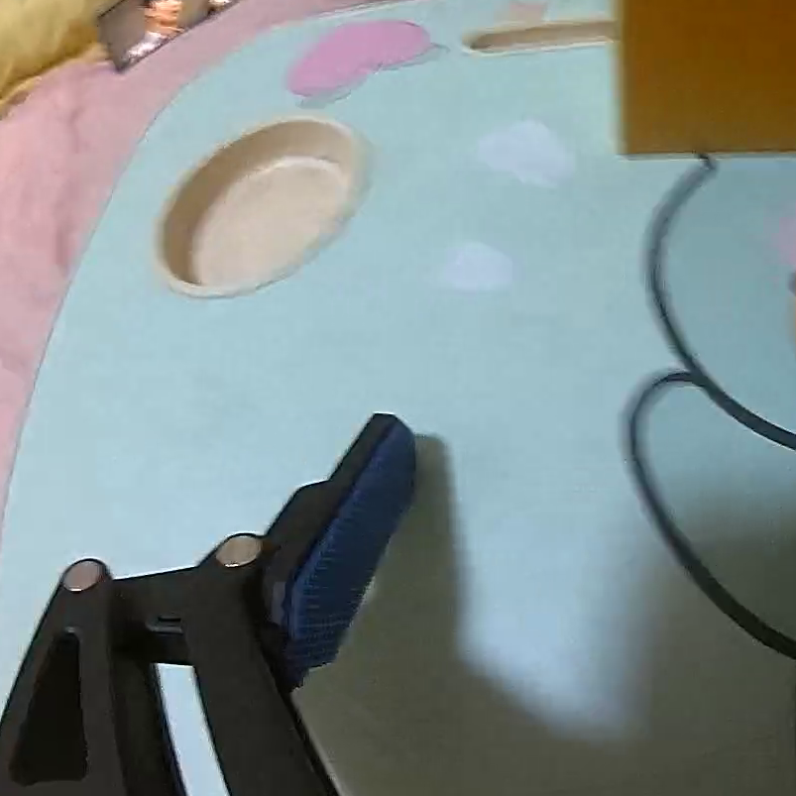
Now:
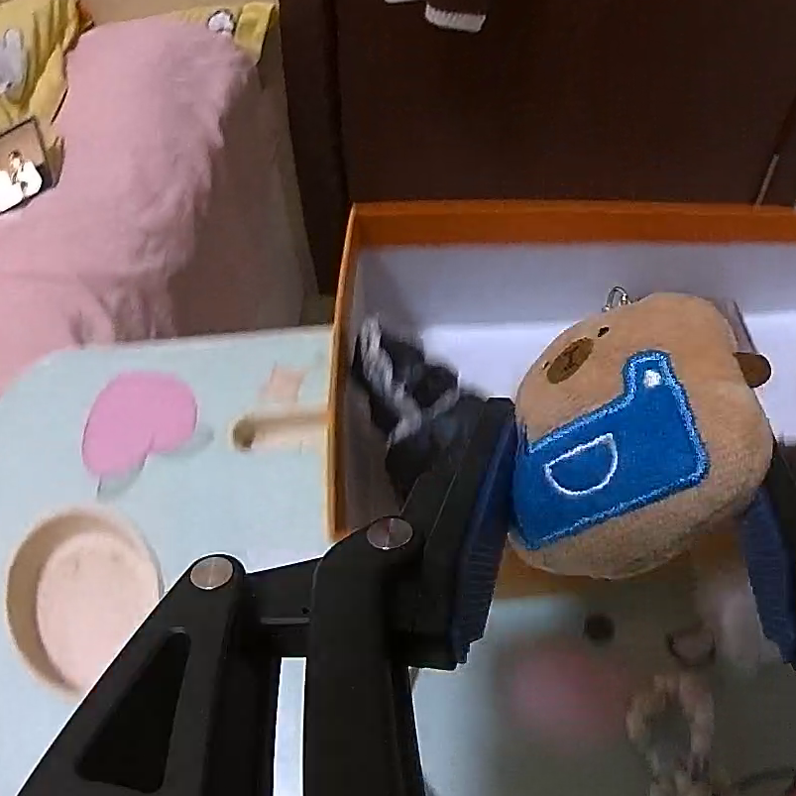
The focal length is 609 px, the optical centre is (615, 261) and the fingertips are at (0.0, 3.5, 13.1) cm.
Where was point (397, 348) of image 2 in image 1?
out of view
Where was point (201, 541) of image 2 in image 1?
[429, 119]
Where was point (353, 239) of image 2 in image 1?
out of view
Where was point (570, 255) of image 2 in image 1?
out of view
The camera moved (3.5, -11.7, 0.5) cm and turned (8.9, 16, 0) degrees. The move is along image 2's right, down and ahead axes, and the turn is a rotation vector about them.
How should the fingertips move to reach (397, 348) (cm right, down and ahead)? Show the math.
Same point in image 1: out of view, so can't triangulate
Estimated depth ~ 17.8 cm
Right of the camera ~ -6.8 cm
Down from the camera ~ 2.7 cm
Offset = (right, down, depth) - fingertips = (-6.8, 2.7, 17.8) - (0.0, 3.5, 13.1) = (-6.8, -0.8, 4.7) cm
If I closed now, would that point be between the fingertips? no
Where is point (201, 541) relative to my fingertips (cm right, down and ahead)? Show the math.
Same point in image 1: (429, 119)
Lens distortion: too large to triangulate
Estimated depth ~ 16.2 cm
Right of the camera ~ -14.7 cm
Down from the camera ~ 9.9 cm
Offset = (right, down, depth) - fingertips = (-14.7, 9.9, 16.2) - (0.0, 3.5, 13.1) = (-14.7, 6.4, 3.1) cm
If I closed now, would that point be between the fingertips? no
